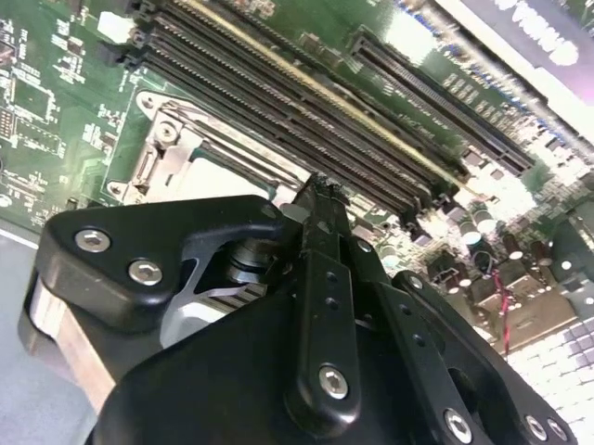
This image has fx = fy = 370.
<question>I'd like the distance from the camera to point (x=20, y=98). Use cm. No need to be exact. Leave out the unit.</question>
<answer>16</answer>
<question>I'd like the distance from the camera to point (x=328, y=75). Use cm. No need to be exact. Leave out the unit.</question>
<answer>14</answer>
<question>I'd like the distance from the camera to point (x=259, y=287). Use cm. No need to be exact. Leave out the unit.</question>
<answer>11</answer>
<question>I'd like the distance from the camera to point (x=559, y=146). Use cm. No need to be exact. Leave out the unit.</question>
<answer>15</answer>
<question>I'd like the distance from the camera to point (x=510, y=167). Use cm. No need to be exact. Leave out the unit.</question>
<answer>15</answer>
<question>I'd like the distance from the camera to point (x=325, y=298). Use cm. No need to be exact. Leave out the unit.</question>
<answer>8</answer>
<question>Would you say point (x=55, y=43) sits under 30 centimeters away from the camera?</question>
<answer>yes</answer>
